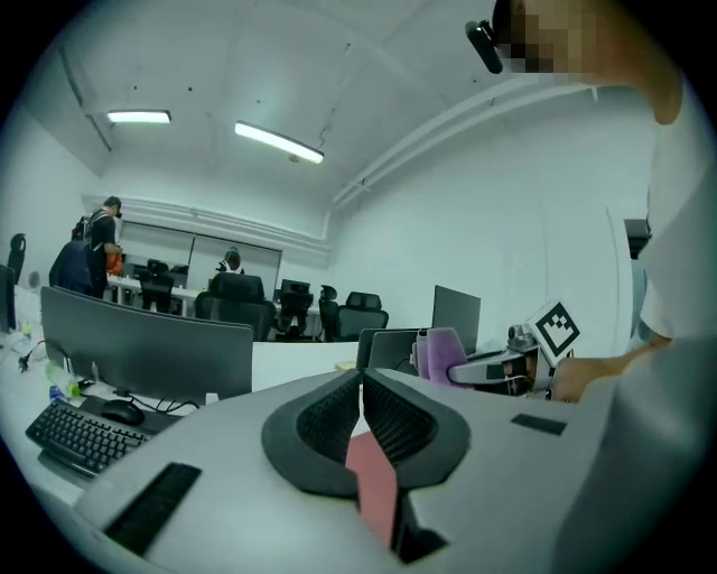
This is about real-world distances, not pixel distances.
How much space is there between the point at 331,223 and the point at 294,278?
4.659 ft

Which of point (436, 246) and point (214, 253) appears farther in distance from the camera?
point (214, 253)

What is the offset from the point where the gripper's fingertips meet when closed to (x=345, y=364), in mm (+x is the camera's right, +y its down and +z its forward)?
(-77, 328, 670)

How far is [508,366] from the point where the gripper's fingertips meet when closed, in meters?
0.195

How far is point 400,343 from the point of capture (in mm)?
685

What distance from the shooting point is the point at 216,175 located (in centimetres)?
212.7

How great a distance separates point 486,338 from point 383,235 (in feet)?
5.873

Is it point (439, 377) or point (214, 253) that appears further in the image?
point (214, 253)

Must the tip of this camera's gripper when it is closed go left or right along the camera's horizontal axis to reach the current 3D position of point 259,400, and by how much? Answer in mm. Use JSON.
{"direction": "left", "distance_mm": 55}

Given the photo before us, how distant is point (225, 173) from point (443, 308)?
3.779m

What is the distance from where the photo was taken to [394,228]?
217.8 centimetres

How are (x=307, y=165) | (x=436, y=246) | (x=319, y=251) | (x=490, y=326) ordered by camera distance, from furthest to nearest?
(x=319, y=251), (x=307, y=165), (x=436, y=246), (x=490, y=326)

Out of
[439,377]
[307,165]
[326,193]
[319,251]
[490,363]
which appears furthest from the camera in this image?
[319,251]

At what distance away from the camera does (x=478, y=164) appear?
1.247 m

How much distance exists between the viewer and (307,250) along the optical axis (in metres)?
3.518

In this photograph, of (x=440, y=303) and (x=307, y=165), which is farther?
(x=307, y=165)

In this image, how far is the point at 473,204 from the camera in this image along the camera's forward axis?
4.291 ft

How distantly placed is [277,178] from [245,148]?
796 millimetres

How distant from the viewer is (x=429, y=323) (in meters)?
1.575

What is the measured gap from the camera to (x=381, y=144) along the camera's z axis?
2.072 meters

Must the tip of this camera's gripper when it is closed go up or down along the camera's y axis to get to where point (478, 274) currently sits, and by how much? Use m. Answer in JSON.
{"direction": "up", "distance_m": 0.158}

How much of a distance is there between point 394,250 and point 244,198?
272.4 cm

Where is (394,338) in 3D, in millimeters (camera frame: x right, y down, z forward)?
(143, 209, 666)

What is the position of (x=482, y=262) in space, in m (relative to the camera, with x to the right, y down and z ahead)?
(1.013, -0.198, 1.219)

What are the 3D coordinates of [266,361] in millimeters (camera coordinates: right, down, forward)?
(-456, 365, 725)

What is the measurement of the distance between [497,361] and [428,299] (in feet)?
5.073

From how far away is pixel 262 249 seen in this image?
3160 mm
